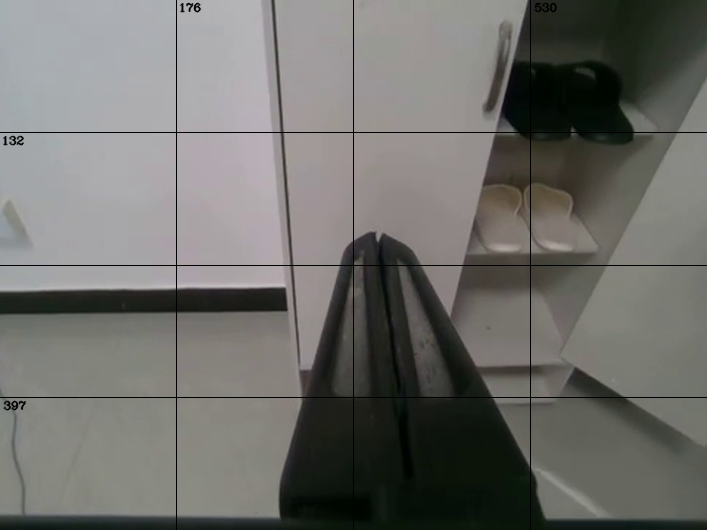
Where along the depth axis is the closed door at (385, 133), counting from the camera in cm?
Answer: Approximately 57 cm.
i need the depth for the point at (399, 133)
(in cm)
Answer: It's about 57 cm away.
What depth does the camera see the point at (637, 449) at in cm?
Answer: 99 cm from the camera.
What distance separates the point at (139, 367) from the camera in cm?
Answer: Around 107 cm.
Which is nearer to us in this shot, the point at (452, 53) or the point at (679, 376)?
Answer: The point at (452, 53).
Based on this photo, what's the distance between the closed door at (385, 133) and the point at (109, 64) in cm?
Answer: Best guess: 52 cm.
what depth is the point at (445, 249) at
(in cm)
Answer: The camera is 71 cm from the point at (445, 249).
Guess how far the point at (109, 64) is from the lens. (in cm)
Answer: Maybe 79 cm.
